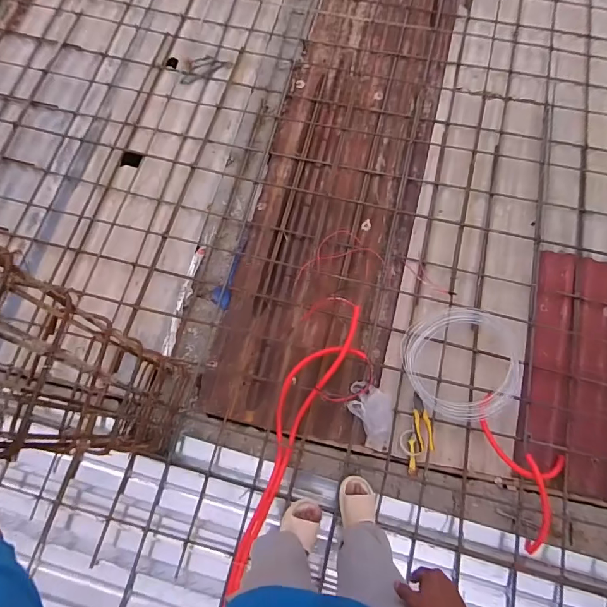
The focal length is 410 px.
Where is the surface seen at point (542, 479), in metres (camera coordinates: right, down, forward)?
(0.782, 0.578, 1.323)

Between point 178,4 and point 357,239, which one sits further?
point 178,4

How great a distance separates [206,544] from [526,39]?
2.615 metres

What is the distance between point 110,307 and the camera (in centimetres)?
161.8

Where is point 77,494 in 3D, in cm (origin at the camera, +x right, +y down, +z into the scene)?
(-81.8, 69.4, 148.6)

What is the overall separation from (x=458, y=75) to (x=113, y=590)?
8.261ft

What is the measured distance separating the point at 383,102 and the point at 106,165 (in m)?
1.274

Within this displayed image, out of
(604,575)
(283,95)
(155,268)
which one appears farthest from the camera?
(283,95)

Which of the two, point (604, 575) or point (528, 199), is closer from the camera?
point (604, 575)

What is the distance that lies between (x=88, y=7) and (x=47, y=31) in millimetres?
232

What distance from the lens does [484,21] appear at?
2.080 metres

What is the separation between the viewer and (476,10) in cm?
209.5

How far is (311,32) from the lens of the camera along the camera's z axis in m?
2.062

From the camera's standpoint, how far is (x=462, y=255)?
5.521 ft

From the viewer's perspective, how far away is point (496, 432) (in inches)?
55.99

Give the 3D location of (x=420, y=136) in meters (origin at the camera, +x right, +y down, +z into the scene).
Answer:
(0.532, -0.752, 1.881)

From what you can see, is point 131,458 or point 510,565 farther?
point 131,458

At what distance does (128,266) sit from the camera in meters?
1.699

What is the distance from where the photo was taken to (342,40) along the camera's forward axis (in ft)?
6.725

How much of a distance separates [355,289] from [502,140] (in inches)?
38.88

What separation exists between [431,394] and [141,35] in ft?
6.908

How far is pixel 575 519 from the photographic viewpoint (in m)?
1.300

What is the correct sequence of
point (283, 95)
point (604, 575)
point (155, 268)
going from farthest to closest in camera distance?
point (283, 95), point (155, 268), point (604, 575)
